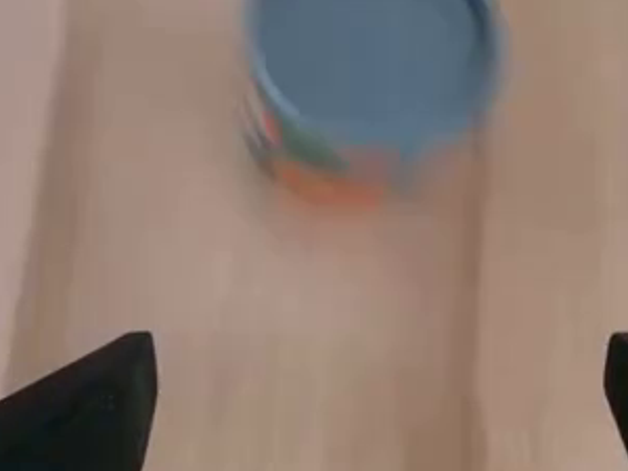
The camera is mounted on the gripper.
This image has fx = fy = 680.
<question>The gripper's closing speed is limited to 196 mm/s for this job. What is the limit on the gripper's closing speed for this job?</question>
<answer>196 mm/s</answer>
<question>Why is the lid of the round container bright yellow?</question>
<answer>The lid is not yellow; it is blue.</answer>
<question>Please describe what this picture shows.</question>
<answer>The picture shows a blurred cylindrical container with a blue top and a multicoloured side on a light wood-like surface, with dark gripper fingertips at the lower left and right edges.</answer>
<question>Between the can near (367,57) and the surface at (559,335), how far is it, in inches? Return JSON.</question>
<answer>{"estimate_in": 4.4}</answer>
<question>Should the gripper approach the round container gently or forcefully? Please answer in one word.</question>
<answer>Gently</answer>
